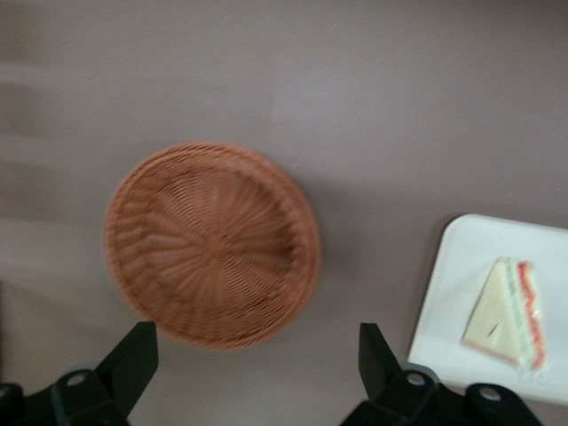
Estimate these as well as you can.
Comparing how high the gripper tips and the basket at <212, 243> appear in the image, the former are lower.
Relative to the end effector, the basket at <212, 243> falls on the left.
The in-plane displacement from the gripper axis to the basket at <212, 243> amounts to 9.3 centimetres left and 4.1 centimetres down.
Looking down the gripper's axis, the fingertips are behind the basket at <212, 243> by 33.5 centimetres.
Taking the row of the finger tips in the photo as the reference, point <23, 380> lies below it.
